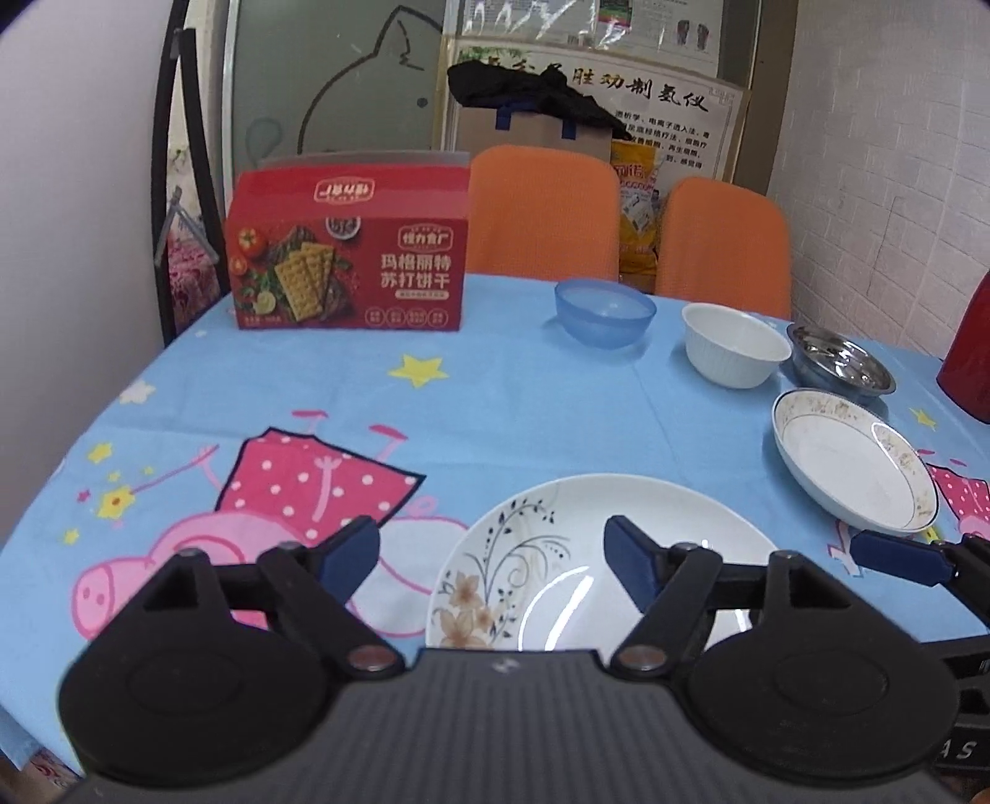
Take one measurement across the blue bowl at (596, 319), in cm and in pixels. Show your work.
Actual size ≈ 8.7 cm
Edge pixels: (556, 307), (650, 321)
Size in the image = √((650 − 556)² + (321 − 307)²) = 95 px
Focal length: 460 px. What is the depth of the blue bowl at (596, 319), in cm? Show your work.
Distance from the camera = focal length × actual size / size in the image = 460 × 8.7 / 95 = 42.1 cm
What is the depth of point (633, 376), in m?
0.396
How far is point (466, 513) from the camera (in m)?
0.252
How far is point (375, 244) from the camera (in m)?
0.370
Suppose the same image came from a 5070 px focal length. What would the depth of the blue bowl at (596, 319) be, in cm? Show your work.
Distance from the camera = focal length × actual size / size in the image = 5070 × 8.7 / 95 = 464.3 cm
